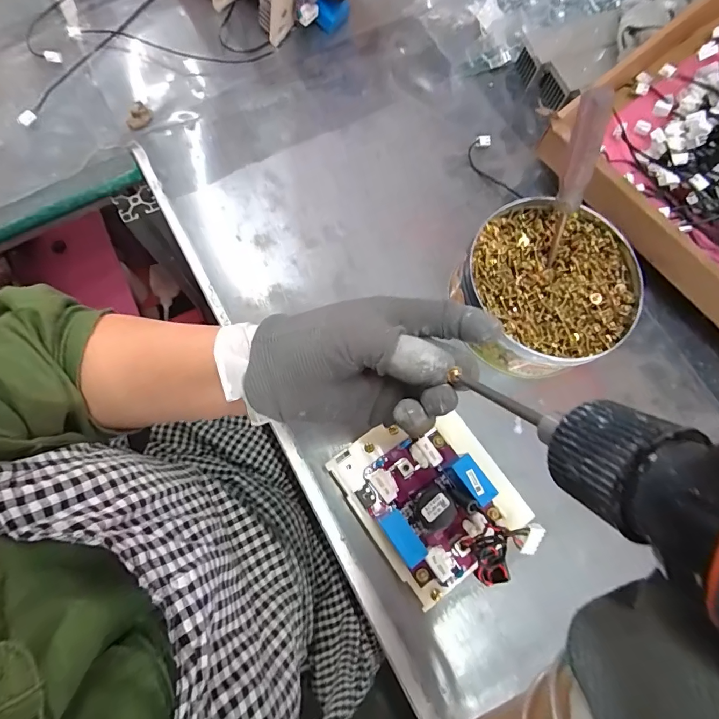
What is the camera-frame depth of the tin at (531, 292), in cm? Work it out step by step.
Edge pixels: (449, 288), (643, 288)
Physical span across the view ≈ 17.5 cm
Span in the image = 643 − 449 = 194 px
Focal length ≈ 410 px
Depth = focal length × physical span / span in the image = 410 × 17.5 / 194 = 37.0 cm
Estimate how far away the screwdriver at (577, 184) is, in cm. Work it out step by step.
Edge pixels: (598, 86), (551, 266)
Physical span across the view ≈ 14.2 cm
Span in the image = √((598 − 551)² + (266 − 86)²) = 186 px
Depth = focal length × physical span / span in the image = 410 × 14.2 / 186 = 31.3 cm
